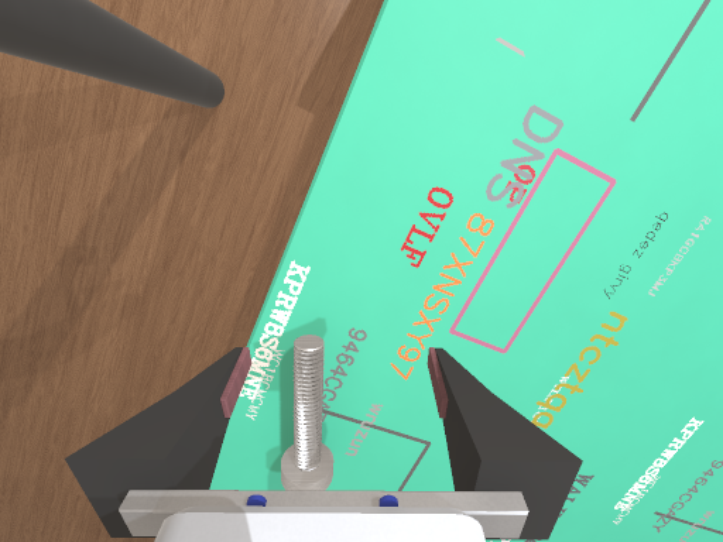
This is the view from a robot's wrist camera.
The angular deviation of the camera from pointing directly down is 20 degrees.
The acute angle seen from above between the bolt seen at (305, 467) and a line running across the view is 87 degrees.
